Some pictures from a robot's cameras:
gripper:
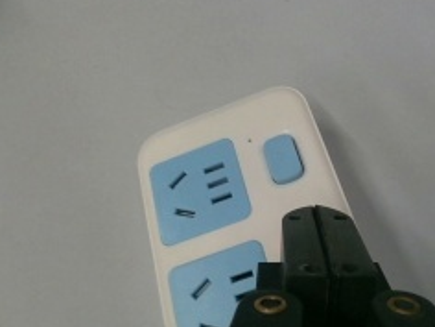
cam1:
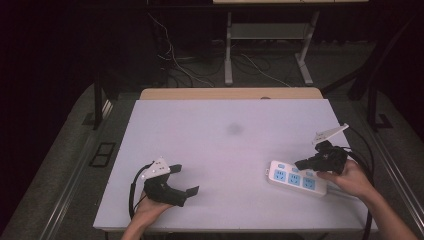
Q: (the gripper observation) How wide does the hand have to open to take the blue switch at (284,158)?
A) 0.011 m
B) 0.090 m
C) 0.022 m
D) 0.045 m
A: A
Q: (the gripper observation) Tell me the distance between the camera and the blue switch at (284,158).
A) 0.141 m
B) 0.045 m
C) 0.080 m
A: A
